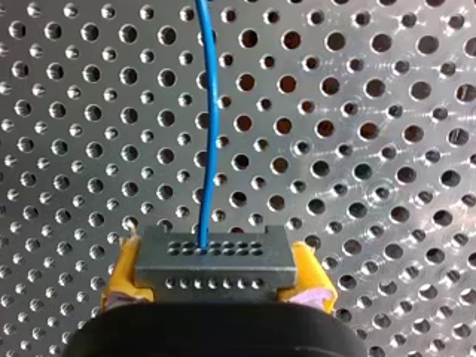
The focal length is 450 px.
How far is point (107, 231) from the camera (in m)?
0.256
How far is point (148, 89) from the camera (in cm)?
23.0
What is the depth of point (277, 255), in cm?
12.6
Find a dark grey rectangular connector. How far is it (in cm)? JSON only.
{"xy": [234, 271], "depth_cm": 12.0}
